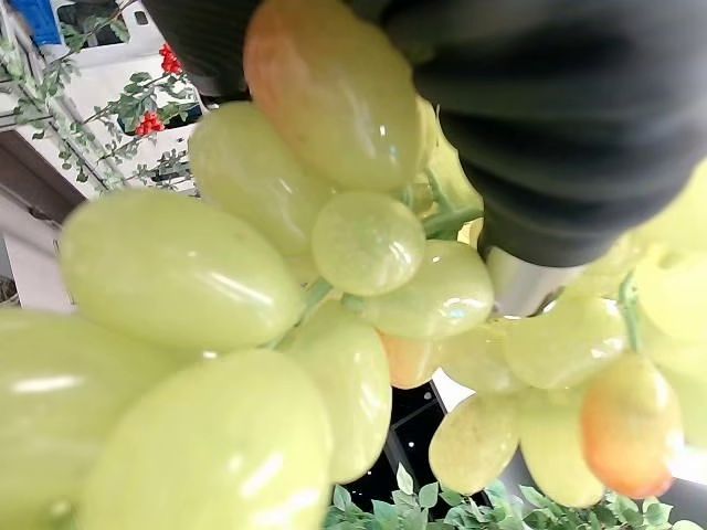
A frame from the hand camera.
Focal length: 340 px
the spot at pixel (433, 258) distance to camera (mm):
79
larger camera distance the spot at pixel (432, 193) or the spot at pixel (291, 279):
spot at pixel (432, 193)
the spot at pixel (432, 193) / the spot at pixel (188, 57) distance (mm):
65
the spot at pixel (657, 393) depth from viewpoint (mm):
83
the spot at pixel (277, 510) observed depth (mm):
57
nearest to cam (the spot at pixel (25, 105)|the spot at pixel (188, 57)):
spot at pixel (188, 57)
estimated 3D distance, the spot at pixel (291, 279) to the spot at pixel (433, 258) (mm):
33
